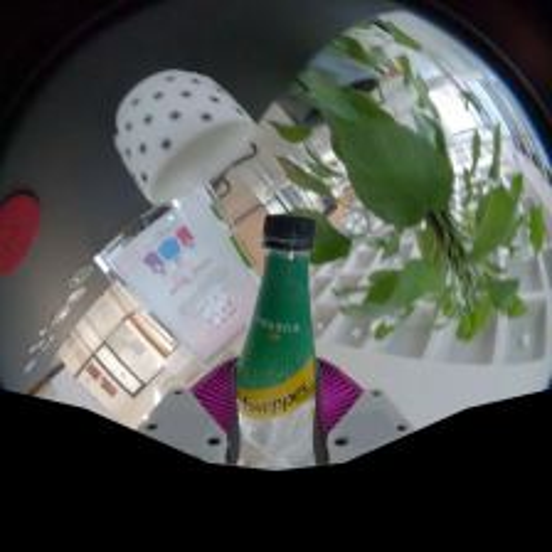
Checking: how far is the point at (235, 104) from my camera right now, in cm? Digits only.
10
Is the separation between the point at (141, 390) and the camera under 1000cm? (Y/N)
Y
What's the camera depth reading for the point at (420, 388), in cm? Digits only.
175
